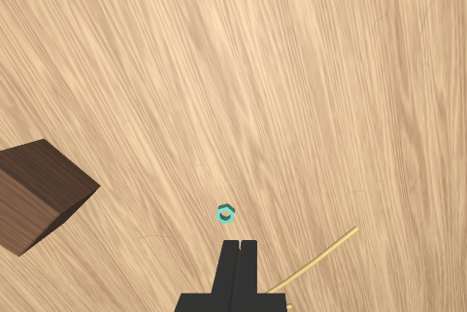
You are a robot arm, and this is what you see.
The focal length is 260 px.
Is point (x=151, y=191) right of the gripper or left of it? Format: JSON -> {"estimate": "left"}
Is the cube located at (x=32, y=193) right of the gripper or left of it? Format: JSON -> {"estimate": "left"}
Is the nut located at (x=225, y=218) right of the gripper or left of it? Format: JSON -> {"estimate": "left"}
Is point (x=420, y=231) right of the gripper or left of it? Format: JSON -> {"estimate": "right"}
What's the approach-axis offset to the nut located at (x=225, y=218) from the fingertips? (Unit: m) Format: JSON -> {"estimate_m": 0.06}
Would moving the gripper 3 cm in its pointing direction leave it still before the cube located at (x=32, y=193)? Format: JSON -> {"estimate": false}
